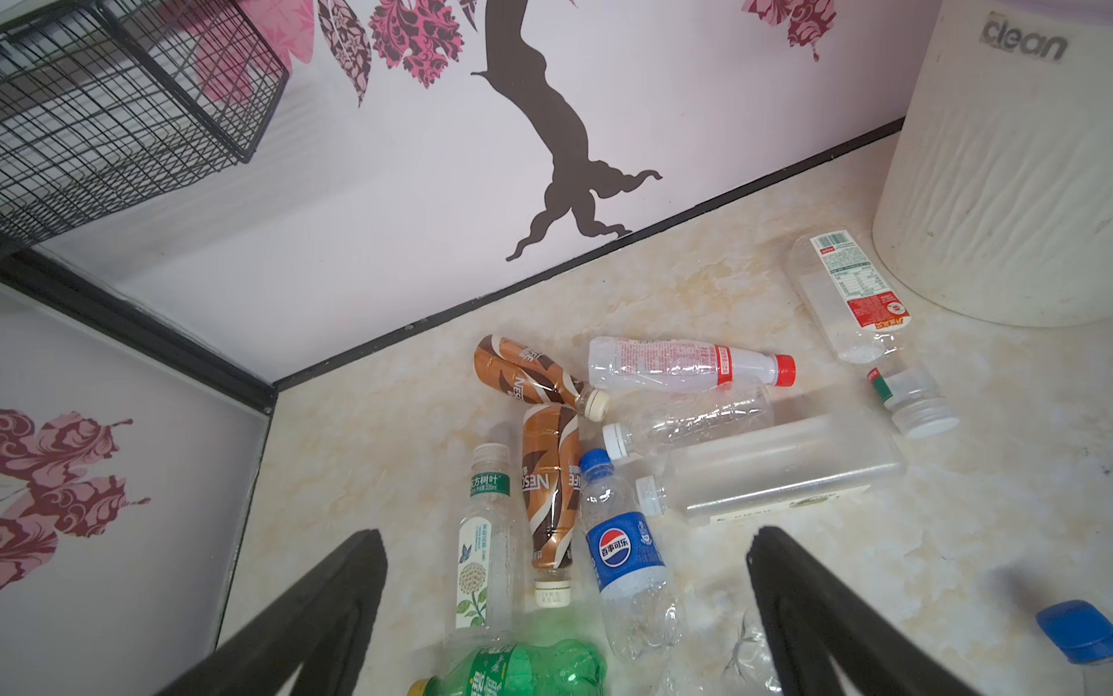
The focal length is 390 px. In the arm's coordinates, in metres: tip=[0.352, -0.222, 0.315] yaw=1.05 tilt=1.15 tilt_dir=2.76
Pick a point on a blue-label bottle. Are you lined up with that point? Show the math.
Blue-label bottle: at (626, 554)
Going straight down, the gripper lands at: (659, 625)
Gap right in the image ≈ -0.016 m
Gap up in the image ≈ 0.043 m
Image right, in the arm's axes = (cos(yaw), sin(yaw)) = (cos(1.05), sin(1.05)) = (0.498, 0.867)
Image up, in the arm's axes = (-sin(yaw), cos(yaw)) = (-0.867, 0.498)
Move = gap right × image right + gap up × image up = -0.016 × (0.498, 0.867) + 0.043 × (-0.867, 0.498) = (-0.045, 0.008) m
New position = tip + move = (0.352, -0.222) + (-0.045, 0.008) = (0.307, -0.214) m
Length of the move = √((-0.045)² + 0.008²) = 0.046 m
Lined up (within 0.02 m)? 0.046 ≥ 0.02, so no
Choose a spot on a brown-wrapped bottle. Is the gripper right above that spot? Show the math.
Brown-wrapped bottle: at (548, 488)
Going straight down, the gripper lands at: (659, 625)
Gap right in the image ≈ -0.083 m
Gap up in the image ≈ 0.098 m
Image right, in the arm's axes = (cos(yaw), sin(yaw)) = (cos(1.05), sin(1.05)) = (0.498, 0.867)
Image up, in the arm's axes = (-sin(yaw), cos(yaw)) = (-0.867, 0.498)
Move = gap right × image right + gap up × image up = -0.083 × (0.498, 0.867) + 0.098 × (-0.867, 0.498) = (-0.126, -0.023) m
New position = tip + move = (0.352, -0.222) + (-0.126, -0.023) = (0.226, -0.245) m
Length of the move = √((-0.126)² + (-0.023)²) = 0.128 m
Lined up (within 0.02 m)? 0.128 ≥ 0.02, so no
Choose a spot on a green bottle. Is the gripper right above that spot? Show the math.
Green bottle: at (523, 669)
Going straight down, the gripper lands at: (659, 625)
Gap right in the image ≈ -0.104 m
Gap up in the image ≈ -0.024 m
Image right, in the arm's axes = (cos(yaw), sin(yaw)) = (cos(1.05), sin(1.05)) = (0.498, 0.867)
Image up, in the arm's axes = (-sin(yaw), cos(yaw)) = (-0.867, 0.498)
Move = gap right × image right + gap up × image up = -0.104 × (0.498, 0.867) + (-0.024) × (-0.867, 0.498) = (-0.031, -0.102) m
New position = tip + move = (0.352, -0.222) + (-0.031, -0.102) = (0.321, -0.324) m
Length of the move = √((-0.031)² + (-0.102)²) = 0.107 m
Lined up (within 0.02 m)? 0.107 ≥ 0.02, so no
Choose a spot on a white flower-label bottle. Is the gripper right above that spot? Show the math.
White flower-label bottle: at (482, 543)
Going straight down, the gripper lands at: (659, 625)
Gap right in the image ≈ -0.143 m
Gap up in the image ≈ 0.057 m
Image right, in the arm's axes = (cos(yaw), sin(yaw)) = (cos(1.05), sin(1.05)) = (0.498, 0.867)
Image up, in the arm's axes = (-sin(yaw), cos(yaw)) = (-0.867, 0.498)
Move = gap right × image right + gap up × image up = -0.143 × (0.498, 0.867) + 0.057 × (-0.867, 0.498) = (-0.121, -0.096) m
New position = tip + move = (0.352, -0.222) + (-0.121, -0.096) = (0.231, -0.318) m
Length of the move = √((-0.121)² + (-0.096)²) = 0.154 m
Lined up (within 0.02 m)? 0.154 ≥ 0.02, so no
